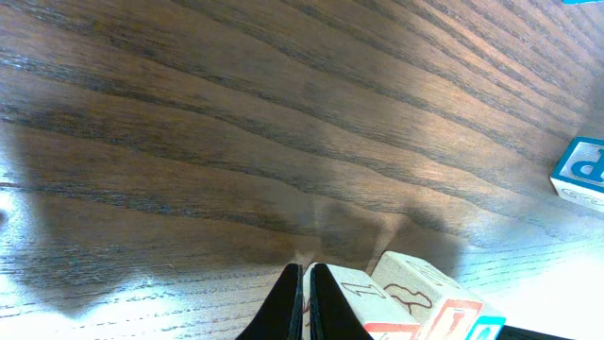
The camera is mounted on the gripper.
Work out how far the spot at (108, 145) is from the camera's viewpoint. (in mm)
67 mm.
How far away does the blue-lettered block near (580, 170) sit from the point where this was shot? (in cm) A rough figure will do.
17 cm.
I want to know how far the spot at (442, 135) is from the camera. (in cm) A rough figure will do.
12 cm.
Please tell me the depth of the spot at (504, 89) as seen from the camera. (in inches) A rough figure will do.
5 in.
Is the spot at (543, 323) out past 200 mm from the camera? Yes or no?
Yes.
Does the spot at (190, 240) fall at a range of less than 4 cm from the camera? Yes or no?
No.
